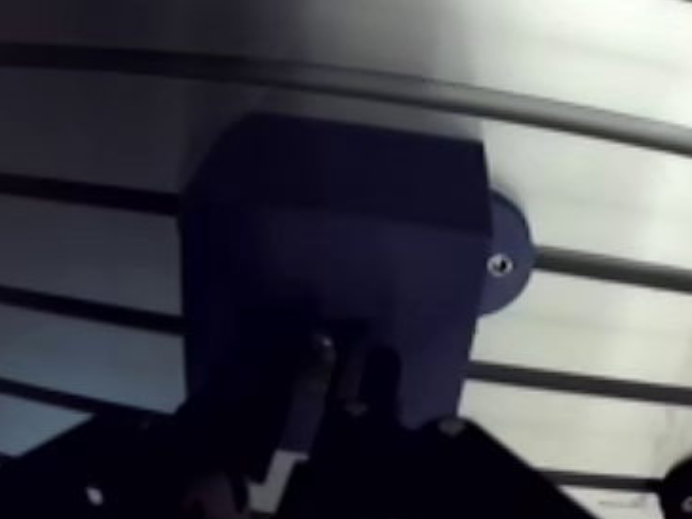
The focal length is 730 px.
What is the depth value of the surface at [113, 132] in centimeters? Round it. about 24 cm
how far away is the surface at [573, 426] from the surface at [227, 6]
Answer in centimeters. Round it. about 20 cm
is the camera less than 60 cm away from the surface at [573, 426]
Yes or no? yes
Distance of the surface at [227, 6] from the lens in centimeters? Round it. about 22 cm
